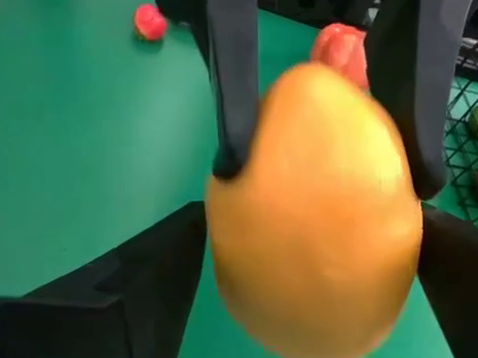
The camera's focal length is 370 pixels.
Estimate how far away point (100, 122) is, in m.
0.294
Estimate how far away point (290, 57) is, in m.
0.427
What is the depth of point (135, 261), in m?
0.069
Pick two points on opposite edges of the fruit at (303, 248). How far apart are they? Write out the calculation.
True size ≈ 6.4 cm
Endpoints: (248, 331), (391, 119)
Size in pixels = √((391 - 248)² + (331 - 119)²) = 256 px
